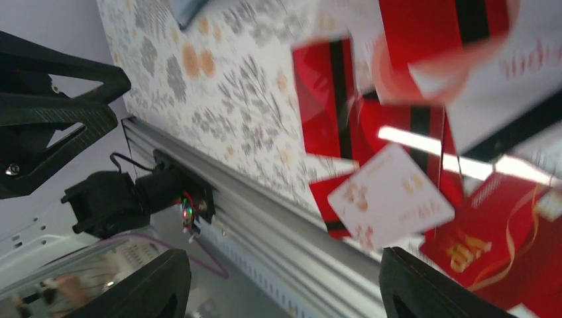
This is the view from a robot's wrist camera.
**Which is farther away in this picture, the spot at <291, 87> or the spot at <544, 275>?**
The spot at <291, 87>

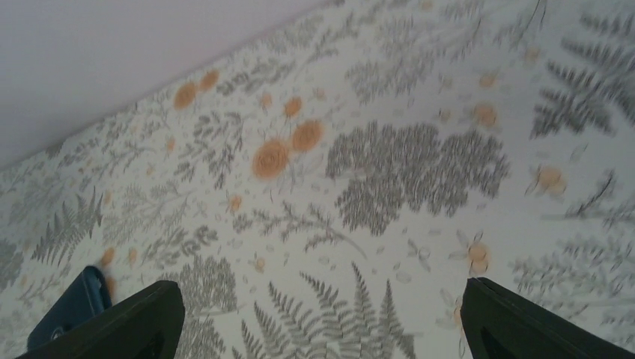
**Which is farther away in this picture, the spot at <145, 28> or the spot at <413, 134>?**
The spot at <145, 28>

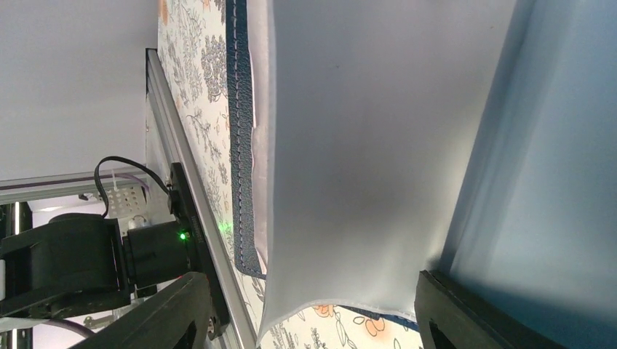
**Which is farther away in this picture, the spot at <232, 290> or the spot at <127, 100>?**
The spot at <127, 100>

